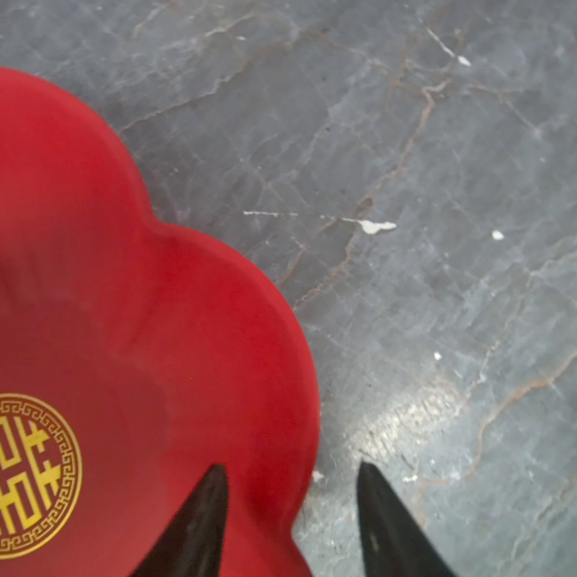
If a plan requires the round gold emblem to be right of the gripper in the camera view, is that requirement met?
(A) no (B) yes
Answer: A
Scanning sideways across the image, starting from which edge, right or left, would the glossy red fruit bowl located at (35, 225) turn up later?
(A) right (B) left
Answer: A
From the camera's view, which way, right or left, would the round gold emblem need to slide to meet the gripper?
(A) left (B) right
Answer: B
